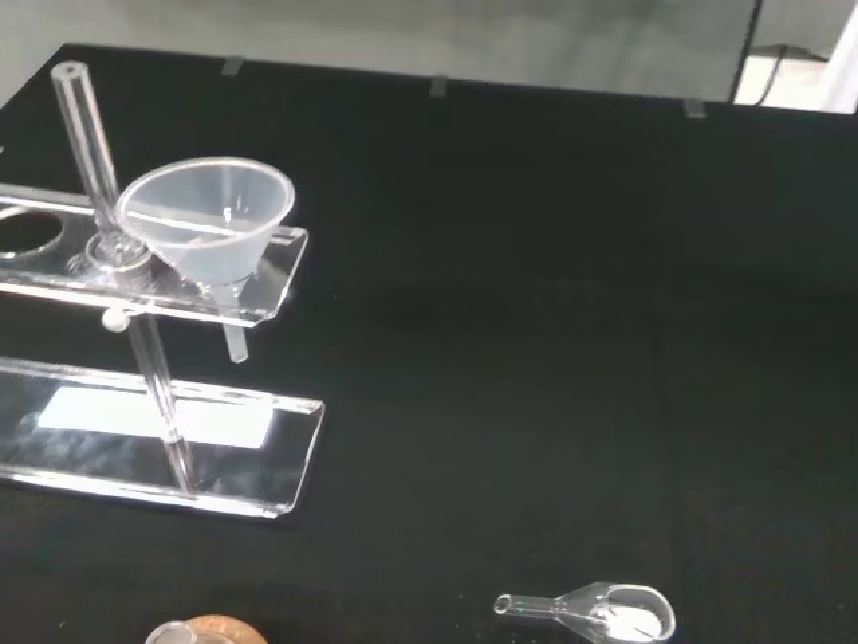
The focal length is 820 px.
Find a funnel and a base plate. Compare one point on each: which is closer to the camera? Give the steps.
Funnel: at (207, 215), depth ~ 45.6 cm
Base plate: at (78, 428), depth ~ 58.8 cm
Depths: 45.6 < 58.8
Closer: funnel
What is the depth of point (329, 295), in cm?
70.0
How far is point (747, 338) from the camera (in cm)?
68.6
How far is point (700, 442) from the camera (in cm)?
60.5
